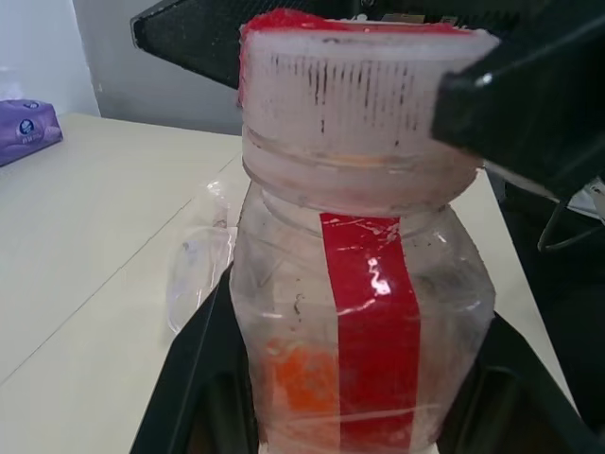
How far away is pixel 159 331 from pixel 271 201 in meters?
0.282

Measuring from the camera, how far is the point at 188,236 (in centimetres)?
41.1

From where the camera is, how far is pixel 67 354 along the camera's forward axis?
0.282 m

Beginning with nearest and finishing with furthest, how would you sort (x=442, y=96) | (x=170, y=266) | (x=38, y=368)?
(x=442, y=96), (x=38, y=368), (x=170, y=266)

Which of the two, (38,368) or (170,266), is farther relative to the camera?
(170,266)

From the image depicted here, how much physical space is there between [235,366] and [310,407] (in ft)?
0.047

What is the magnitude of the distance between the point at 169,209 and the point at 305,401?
437 millimetres

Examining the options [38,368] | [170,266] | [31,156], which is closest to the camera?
[38,368]

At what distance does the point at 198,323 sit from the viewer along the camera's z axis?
0.067 meters

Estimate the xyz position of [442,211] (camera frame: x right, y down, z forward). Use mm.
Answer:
(22, -3, 60)

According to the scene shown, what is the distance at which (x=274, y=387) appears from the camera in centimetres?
6.0

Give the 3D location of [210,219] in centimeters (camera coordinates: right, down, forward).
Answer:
(-11.2, -1.0, 44.0)

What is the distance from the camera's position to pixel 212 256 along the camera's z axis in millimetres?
380

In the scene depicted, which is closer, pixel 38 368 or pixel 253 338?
pixel 253 338

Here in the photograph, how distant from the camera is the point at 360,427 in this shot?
6.1 cm

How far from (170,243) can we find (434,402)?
1.244 feet

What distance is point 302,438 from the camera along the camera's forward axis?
6.4 cm

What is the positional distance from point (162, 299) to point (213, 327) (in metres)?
0.294

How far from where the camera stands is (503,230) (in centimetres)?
42.8

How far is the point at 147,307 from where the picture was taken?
0.323 meters

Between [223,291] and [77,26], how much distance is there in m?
0.929

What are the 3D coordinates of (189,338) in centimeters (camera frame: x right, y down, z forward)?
(-2.0, 1.9, 6.4)

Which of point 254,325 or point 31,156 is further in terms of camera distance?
point 31,156
